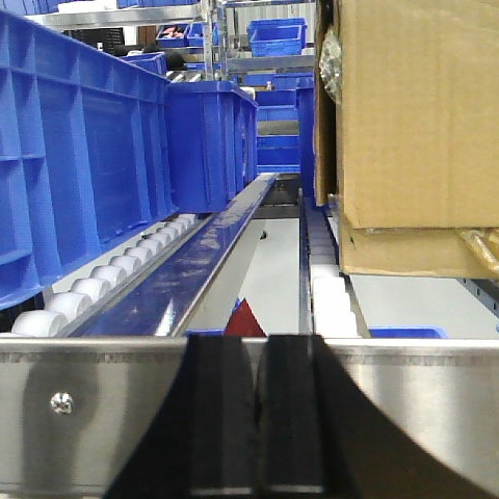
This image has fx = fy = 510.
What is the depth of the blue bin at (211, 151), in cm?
66.7
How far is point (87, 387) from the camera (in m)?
0.21
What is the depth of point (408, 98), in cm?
32.6
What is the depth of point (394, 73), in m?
0.33
